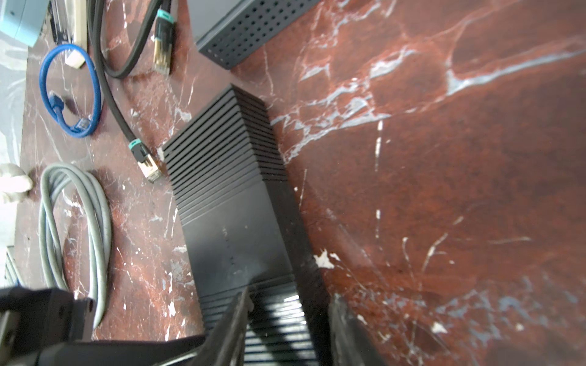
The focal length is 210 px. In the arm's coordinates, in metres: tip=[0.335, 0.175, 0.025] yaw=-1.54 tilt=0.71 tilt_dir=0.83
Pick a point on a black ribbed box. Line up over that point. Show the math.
Black ribbed box: pixel (247, 240)
Spot straight below the gripper: (283, 302)
Error right in the image ≈ -0.017 m
Error up in the image ≈ 0.026 m
Image right, in the arm's axes = (cos(yaw), sin(yaw)) = (cos(-1.54), sin(-1.54)) = (0.031, -1.000)
Image up, in the arm's axes = (-sin(yaw), cos(yaw)) = (1.000, 0.031)
Move = error right × image right + error up × image up = -0.017 × (0.031, -1.000) + 0.026 × (1.000, 0.031) = (0.025, 0.018) m
Target = tip + move = (0.335, 0.175) + (0.025, 0.018) = (0.360, 0.193) m
Length of the move = √(0.025² + 0.018²) = 0.031 m
Lined up to begin with (within 0.02 m)? 0.031 ≥ 0.02, so no
